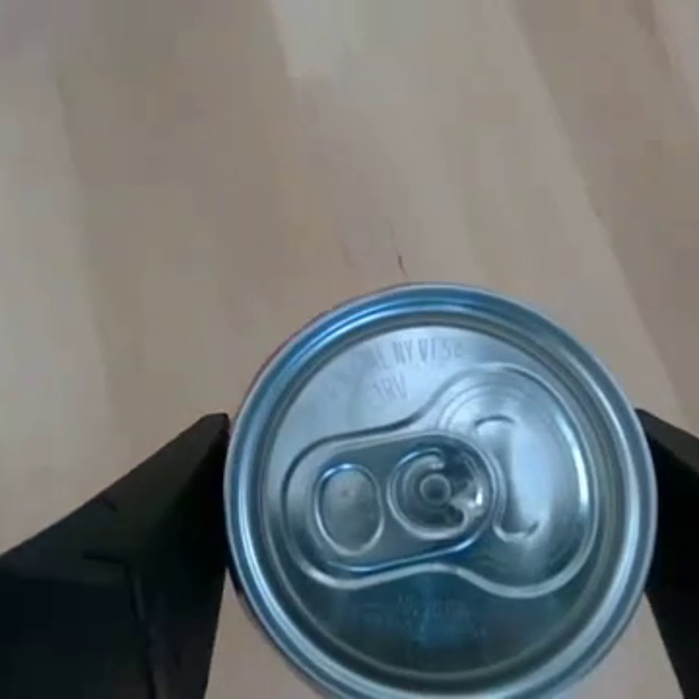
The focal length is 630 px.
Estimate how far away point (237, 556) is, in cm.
7.4
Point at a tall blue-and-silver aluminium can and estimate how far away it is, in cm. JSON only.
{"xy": [443, 488], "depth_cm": 7.7}
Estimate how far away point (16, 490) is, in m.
0.227
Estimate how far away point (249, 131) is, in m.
0.261
